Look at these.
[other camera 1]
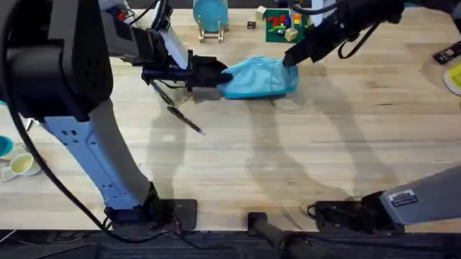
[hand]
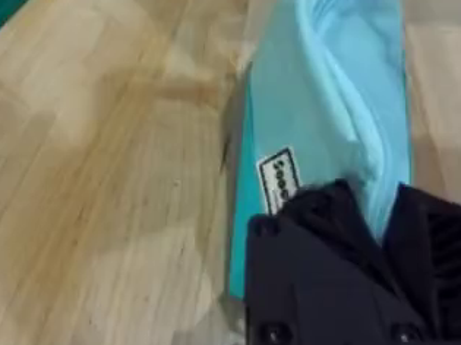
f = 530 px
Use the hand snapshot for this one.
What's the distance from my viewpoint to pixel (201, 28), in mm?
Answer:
I'd estimate 371 millimetres.
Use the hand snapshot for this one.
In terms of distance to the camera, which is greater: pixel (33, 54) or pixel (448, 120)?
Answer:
I'd go with pixel (448, 120).
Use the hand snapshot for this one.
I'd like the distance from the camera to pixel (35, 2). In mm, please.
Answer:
I'd say 345 millimetres.
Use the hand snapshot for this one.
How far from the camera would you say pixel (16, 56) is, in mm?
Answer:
I'd estimate 306 millimetres.
